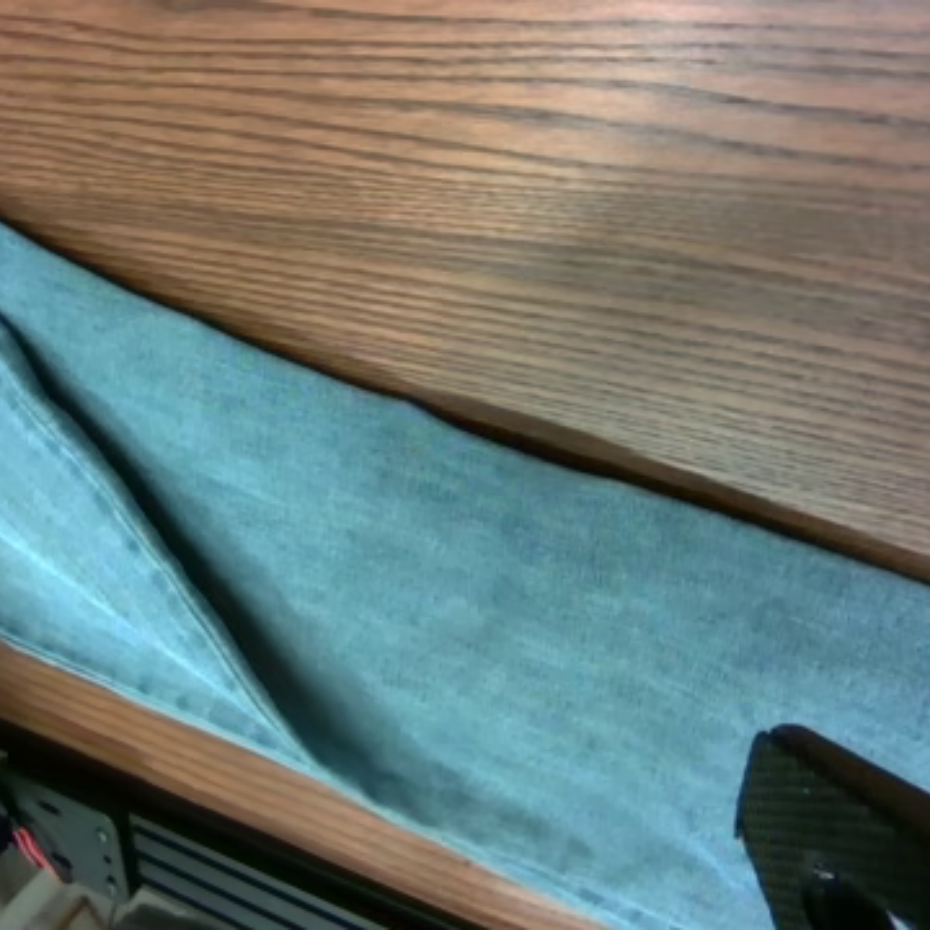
Operator: How far left or right should I steer the arm to line up with the jeans seen at [505, 641]? In inches, please. Leave out the unit. Positive means right.
Robot: 2.1
Operator: how far ahead along the gripper direction is the jeans seen at [505, 641]
In inches, please. Leave out the unit.
Robot: 6.6
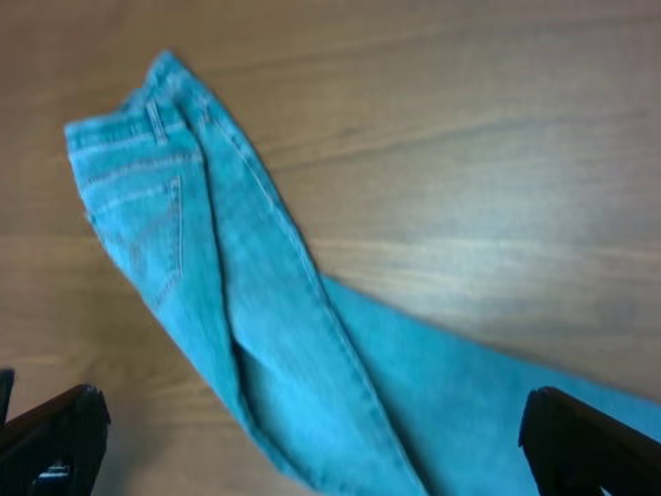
Operator: How far left or right should I steer the arm to line up with the jeans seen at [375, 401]? In inches, please. Leave out the unit. Count right as positive.
Robot: 2.3
Operator: how far ahead along the gripper direction is the jeans
In inches, please. Leave out the unit.
Robot: 10.4
